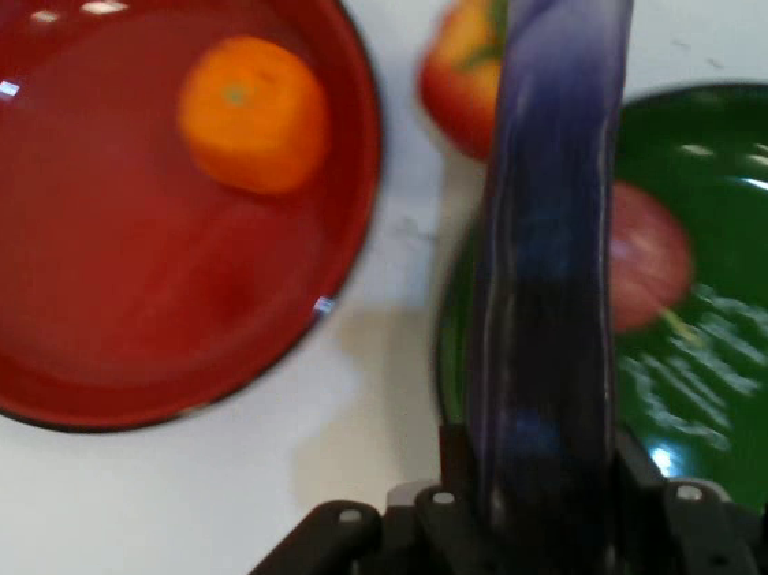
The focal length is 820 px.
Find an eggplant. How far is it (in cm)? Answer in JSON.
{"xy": [550, 275], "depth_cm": 16.4}
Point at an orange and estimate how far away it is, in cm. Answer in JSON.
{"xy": [252, 112], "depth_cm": 35.1}
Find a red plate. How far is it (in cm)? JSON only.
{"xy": [71, 314], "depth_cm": 40.2}
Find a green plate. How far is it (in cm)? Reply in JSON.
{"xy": [756, 123], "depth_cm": 36.5}
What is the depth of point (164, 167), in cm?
40.8
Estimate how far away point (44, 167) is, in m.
0.42
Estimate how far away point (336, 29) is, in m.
0.37
